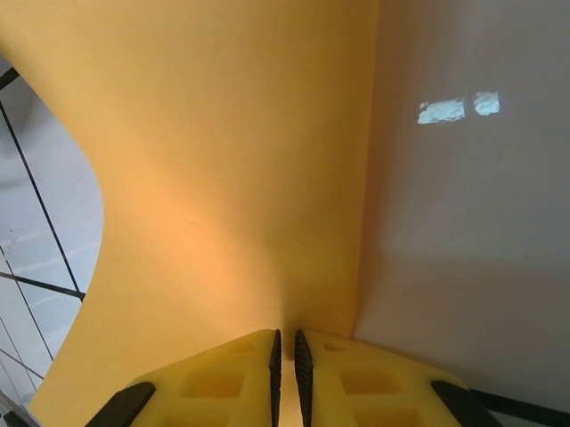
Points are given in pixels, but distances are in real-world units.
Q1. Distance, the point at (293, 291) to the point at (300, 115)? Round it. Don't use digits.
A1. Five centimetres

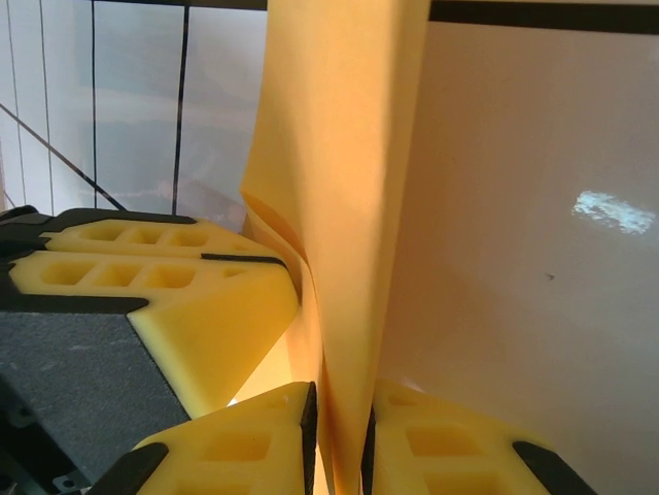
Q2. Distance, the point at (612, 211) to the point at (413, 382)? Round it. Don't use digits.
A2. Six centimetres

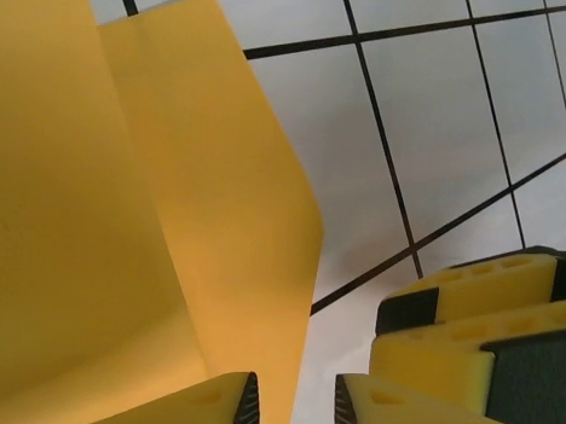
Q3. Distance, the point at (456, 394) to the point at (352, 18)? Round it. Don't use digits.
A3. Sixteen centimetres

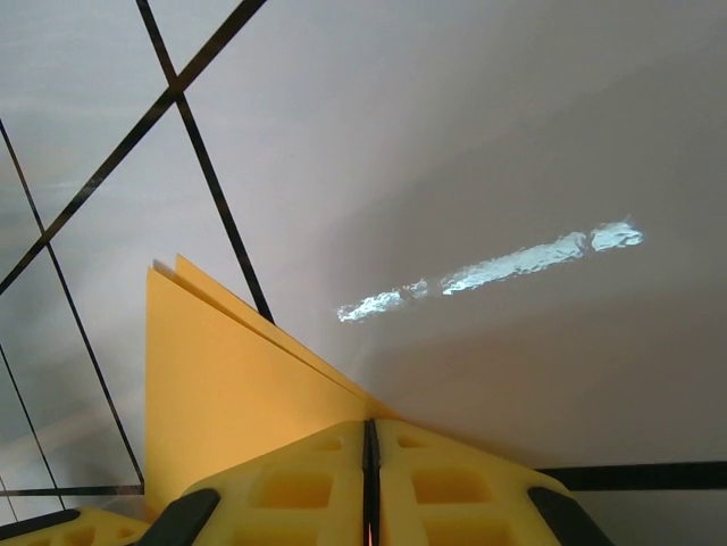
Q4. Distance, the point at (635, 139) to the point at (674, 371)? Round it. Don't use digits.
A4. Three centimetres

